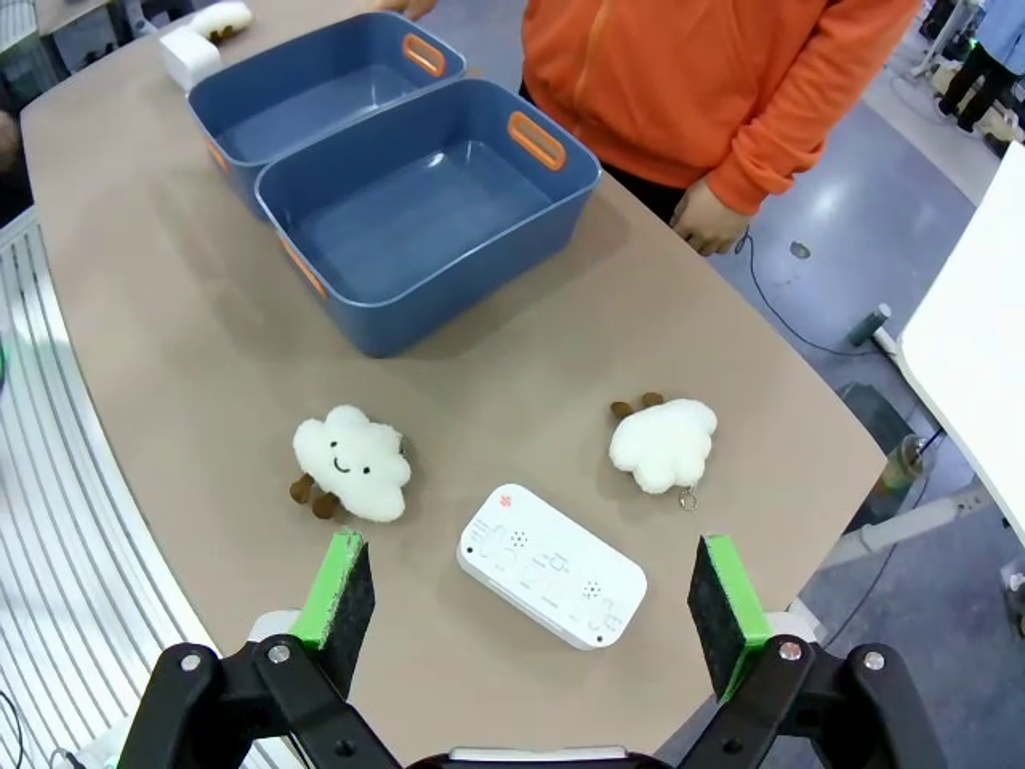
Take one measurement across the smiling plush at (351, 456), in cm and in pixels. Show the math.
Real span: about 8.1 cm
Edge pixels: (348, 510), (355, 407)
Span in the image = sqrt((355 - 348)^2 + (510 - 407)^2) = 103 px
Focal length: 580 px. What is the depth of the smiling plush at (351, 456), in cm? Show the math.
Distance from the camera = focal length * real span / span in the image = 580 * 8.1 / 103 = 45.6 cm
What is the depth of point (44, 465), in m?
0.419
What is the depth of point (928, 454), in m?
1.574
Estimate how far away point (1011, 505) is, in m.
0.528
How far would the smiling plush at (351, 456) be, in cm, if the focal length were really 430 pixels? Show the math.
Distance from the camera = focal length * real span / span in the image = 430 * 8.1 / 103 = 33.8 cm
